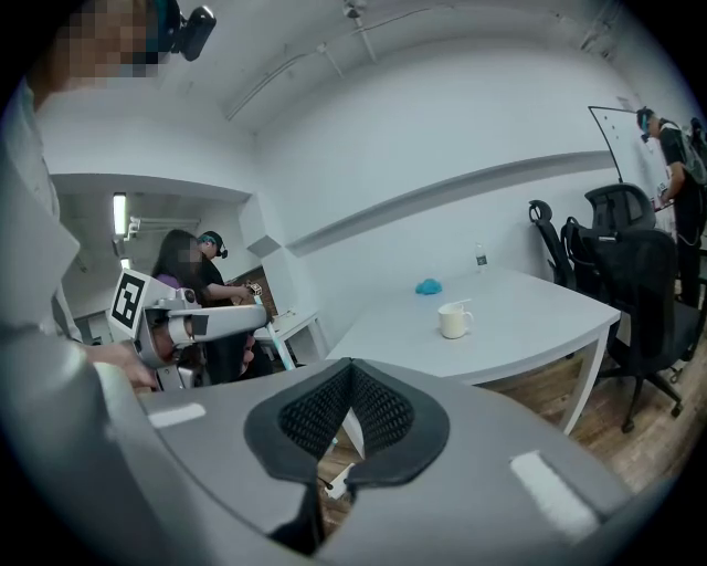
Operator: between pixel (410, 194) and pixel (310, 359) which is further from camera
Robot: pixel (310, 359)
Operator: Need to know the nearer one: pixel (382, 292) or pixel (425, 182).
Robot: pixel (425, 182)
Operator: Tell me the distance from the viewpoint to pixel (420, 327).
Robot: approx. 0.63 m
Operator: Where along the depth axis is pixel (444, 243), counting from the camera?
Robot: approx. 1.28 m
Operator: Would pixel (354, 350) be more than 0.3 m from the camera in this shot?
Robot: yes
